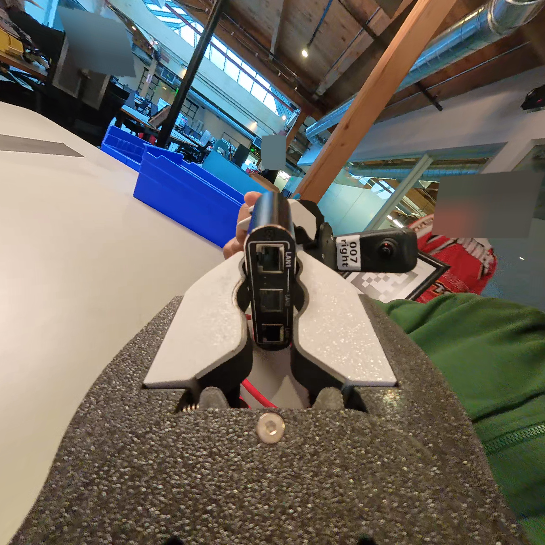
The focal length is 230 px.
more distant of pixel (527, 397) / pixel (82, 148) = pixel (82, 148)
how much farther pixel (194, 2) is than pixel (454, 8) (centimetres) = 240
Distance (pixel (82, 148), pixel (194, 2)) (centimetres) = 657
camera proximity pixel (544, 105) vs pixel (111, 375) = pixel (111, 375)
